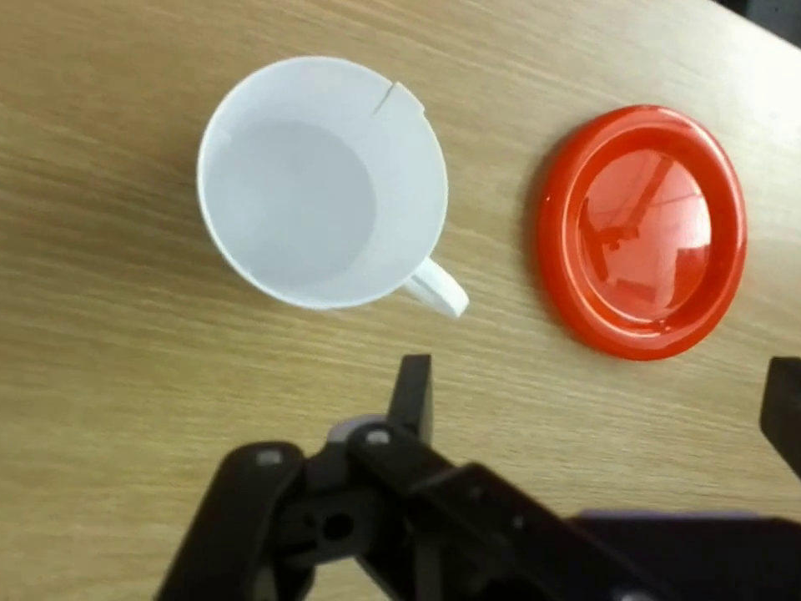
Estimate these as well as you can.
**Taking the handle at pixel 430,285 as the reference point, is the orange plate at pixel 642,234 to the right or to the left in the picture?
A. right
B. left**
A. right

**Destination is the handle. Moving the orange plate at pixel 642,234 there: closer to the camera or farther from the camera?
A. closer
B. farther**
A. closer

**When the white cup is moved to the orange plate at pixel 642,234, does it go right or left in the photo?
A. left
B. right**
B. right

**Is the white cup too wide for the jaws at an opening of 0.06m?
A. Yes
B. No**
A. Yes

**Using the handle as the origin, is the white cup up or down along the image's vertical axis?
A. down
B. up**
B. up

